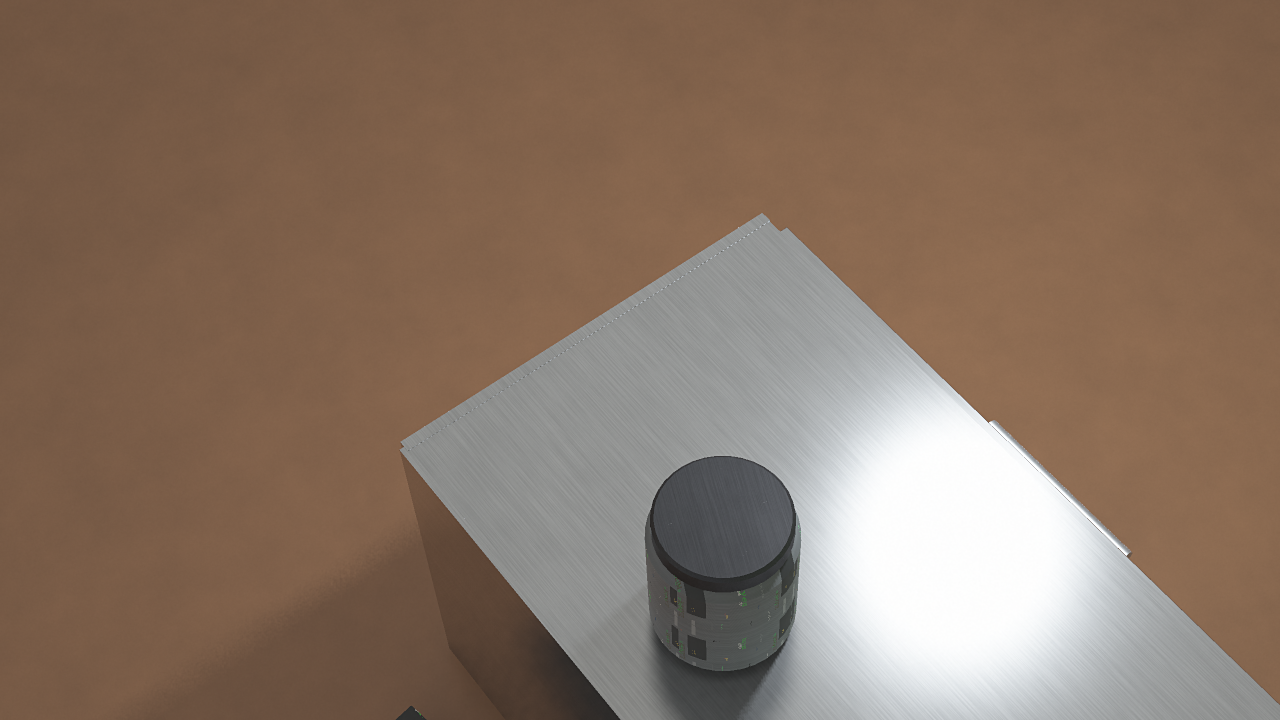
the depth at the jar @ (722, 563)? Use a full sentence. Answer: The estimated depth of the jar @ (722, 563) from the camera is 1.08 meters.
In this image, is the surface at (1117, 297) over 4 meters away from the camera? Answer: no
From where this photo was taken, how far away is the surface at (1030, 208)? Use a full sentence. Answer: The estimated depth of the surface at (1030, 208) from the camera is 1.71 meters.
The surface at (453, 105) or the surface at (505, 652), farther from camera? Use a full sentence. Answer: Looking at the surface at (453, 105) and the surface at (505, 652), the one further back is the surface at (453, 105).
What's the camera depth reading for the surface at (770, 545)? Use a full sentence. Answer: The depth at the surface at (770, 545) is 1.09 meters.
